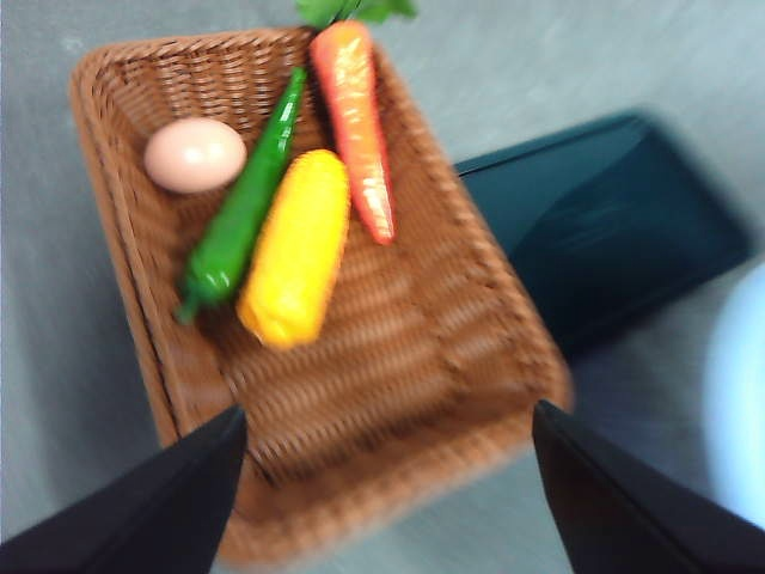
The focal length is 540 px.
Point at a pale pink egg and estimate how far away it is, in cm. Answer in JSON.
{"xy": [194, 154], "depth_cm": 32.5}
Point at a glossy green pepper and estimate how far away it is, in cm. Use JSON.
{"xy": [240, 215], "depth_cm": 32.0}
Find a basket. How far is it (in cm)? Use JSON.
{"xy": [395, 360], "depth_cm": 33.2}
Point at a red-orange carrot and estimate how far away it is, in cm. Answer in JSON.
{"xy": [360, 120], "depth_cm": 35.0}
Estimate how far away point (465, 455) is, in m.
0.260
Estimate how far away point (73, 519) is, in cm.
7.7
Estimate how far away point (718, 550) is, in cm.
6.8
